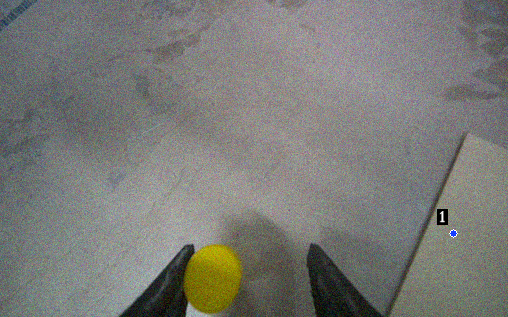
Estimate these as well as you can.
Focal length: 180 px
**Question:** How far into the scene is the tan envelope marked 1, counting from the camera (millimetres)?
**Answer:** 103

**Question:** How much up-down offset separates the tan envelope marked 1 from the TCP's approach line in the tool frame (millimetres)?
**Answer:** up: 4

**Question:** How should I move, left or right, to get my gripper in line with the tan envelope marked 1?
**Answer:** right

